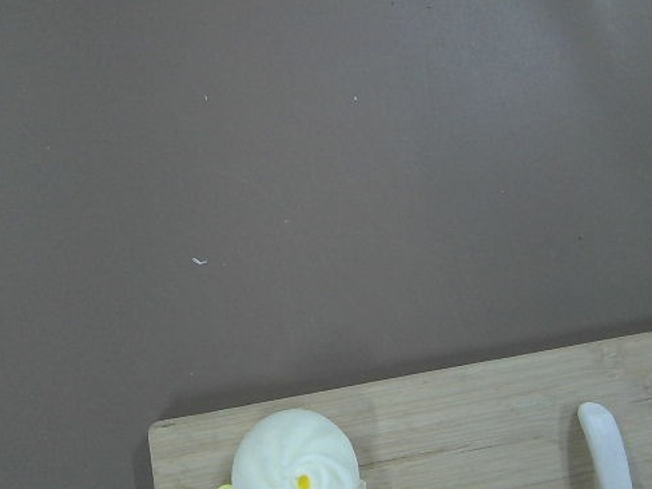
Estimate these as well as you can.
**At what distance from the camera does pixel (426, 406) appear?
[1] 7.5 cm [2] 66.9 cm [3] 32.2 cm [4] 15.5 cm**
3

**Could you estimate how far pixel (607, 381) is from the camera?
[1] 33.7 cm [2] 53.9 cm [3] 21.0 cm**
1

**Nearer to camera: pixel (488, 36), or pixel (434, 374)?
[1] pixel (488, 36) [2] pixel (434, 374)**
2

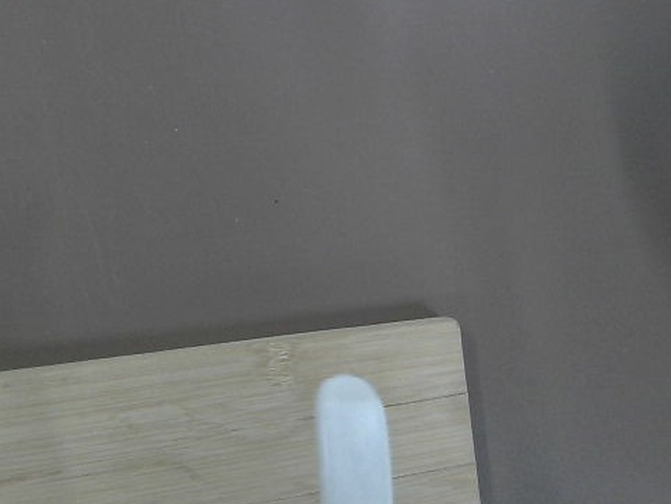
**At what distance from the camera does pixel (154, 282) appear?
[1] 44.2 cm [2] 27.5 cm**
2

**Could you estimate how far pixel (172, 210) is from the camera?
[1] 27.8 cm [2] 56.7 cm [3] 19.5 cm [4] 39.7 cm**
1

**Nearer to camera: pixel (227, 137), or pixel (369, 466)?
[1] pixel (369, 466) [2] pixel (227, 137)**
1

